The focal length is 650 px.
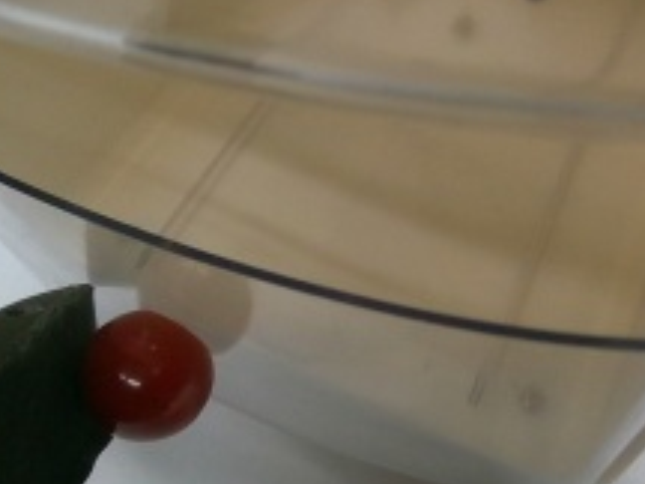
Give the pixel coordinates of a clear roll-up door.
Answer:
(318,180)

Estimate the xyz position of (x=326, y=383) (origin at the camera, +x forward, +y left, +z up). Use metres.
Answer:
(0.142, -0.001, -0.031)

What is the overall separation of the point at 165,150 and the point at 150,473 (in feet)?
0.289

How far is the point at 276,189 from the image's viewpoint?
0.174 meters

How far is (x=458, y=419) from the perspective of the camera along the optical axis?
0.122 meters

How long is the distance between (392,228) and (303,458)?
60 mm

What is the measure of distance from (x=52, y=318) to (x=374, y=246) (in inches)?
3.66

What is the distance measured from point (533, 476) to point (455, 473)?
1.5 centimetres

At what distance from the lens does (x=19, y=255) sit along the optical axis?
0.178 m

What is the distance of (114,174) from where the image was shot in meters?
0.181

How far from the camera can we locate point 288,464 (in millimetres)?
134

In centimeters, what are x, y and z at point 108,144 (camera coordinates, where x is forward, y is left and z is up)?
(18.6, 6.0, 2.7)

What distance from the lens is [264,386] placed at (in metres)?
0.144

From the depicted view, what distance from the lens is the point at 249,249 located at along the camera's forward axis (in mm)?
165

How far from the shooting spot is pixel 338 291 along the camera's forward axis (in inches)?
5.99
